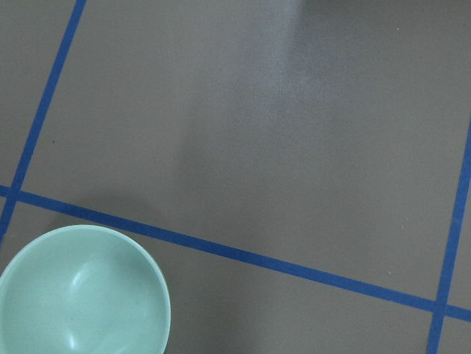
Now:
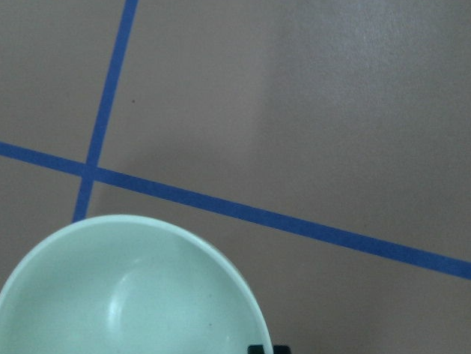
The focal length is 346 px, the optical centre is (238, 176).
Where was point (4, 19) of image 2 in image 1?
out of view
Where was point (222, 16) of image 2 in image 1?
[93, 37]
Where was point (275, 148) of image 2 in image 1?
[126, 146]
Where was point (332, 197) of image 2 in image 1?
[166, 187]
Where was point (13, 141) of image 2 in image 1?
out of view
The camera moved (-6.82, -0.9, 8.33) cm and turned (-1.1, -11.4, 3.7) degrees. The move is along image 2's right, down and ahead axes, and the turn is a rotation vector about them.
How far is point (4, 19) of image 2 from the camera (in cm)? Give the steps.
Same point in image 1: out of view, so can't triangulate
Depth ≈ 30.5 cm
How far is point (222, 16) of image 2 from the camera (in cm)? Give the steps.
Same point in image 1: (93, 37)
Lens distortion: small
Corrected for the turn = (93, 37) rotated by (1.1, 11.4, -3.7) degrees = (160, 45)
Shift in x = 160 - 222 = -62 px
Pixels from centre = 160 - 238 = -78 px
Depth = (focal length * move right - pixels from centre * move ahead) / shift = (346 * (-6.82) - (-78) * 8.33) / (-62) = (-2359.72 - (-649.74)) / (-62) = -1709.98 / (-62) = 27.6 cm
